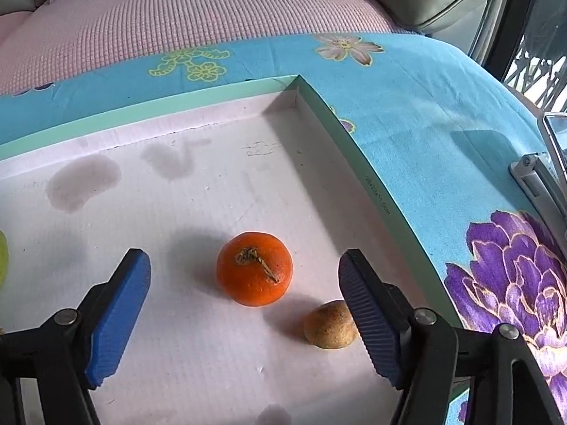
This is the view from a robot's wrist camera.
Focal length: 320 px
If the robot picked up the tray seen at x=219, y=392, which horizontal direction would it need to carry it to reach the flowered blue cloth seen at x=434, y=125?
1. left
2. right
2.
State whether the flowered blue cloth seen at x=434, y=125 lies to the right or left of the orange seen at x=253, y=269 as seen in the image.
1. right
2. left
1.
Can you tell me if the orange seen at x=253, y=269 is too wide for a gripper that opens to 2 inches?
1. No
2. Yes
1.
